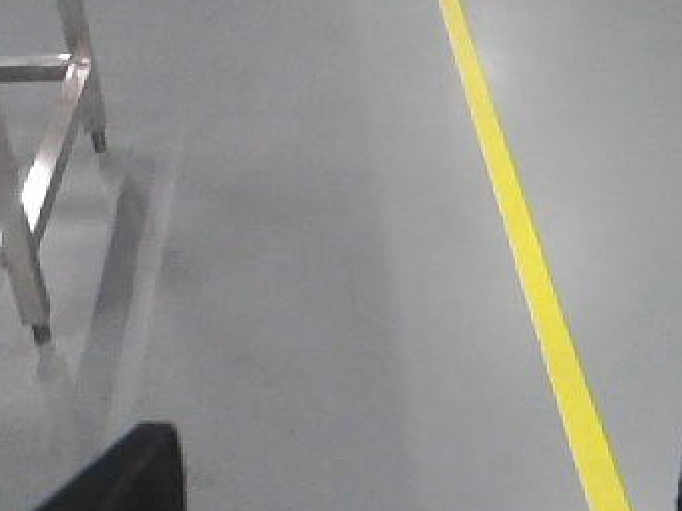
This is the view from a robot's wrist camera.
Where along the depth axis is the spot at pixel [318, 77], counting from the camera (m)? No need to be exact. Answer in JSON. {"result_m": 2.3}
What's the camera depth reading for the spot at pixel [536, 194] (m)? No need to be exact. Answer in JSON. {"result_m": 1.9}
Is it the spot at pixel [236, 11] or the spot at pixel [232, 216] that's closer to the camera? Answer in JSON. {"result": "spot at pixel [232, 216]"}
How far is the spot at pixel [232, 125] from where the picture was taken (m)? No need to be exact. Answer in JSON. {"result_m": 2.2}
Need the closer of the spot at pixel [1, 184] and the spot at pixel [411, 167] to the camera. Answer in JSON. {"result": "spot at pixel [1, 184]"}
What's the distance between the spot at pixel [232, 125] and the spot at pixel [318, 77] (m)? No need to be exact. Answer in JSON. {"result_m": 0.3}
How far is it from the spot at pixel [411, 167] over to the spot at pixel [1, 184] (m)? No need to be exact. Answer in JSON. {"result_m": 0.8}
